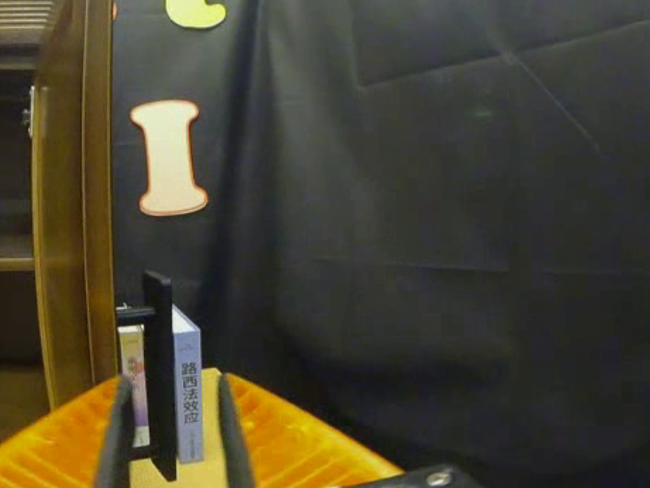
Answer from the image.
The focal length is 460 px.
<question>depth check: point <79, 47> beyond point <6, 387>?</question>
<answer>No</answer>
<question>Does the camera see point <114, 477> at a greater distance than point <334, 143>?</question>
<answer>No</answer>
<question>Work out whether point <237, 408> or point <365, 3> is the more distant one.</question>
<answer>Point <365, 3></answer>
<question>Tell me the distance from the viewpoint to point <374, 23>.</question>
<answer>0.890 meters</answer>
